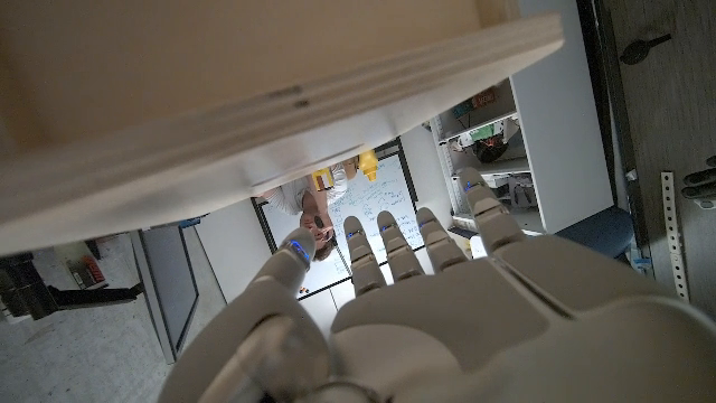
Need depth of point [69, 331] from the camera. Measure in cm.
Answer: That's 102.1 centimetres.
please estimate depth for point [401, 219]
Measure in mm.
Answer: 2104 millimetres or so.
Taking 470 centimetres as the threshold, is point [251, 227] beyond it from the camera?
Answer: Nope
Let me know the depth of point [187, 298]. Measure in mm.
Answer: Somewhere near 1033 millimetres.
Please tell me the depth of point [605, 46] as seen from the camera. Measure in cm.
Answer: Around 117.9 centimetres.
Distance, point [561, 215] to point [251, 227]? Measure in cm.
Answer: Best guess: 227.7 centimetres.
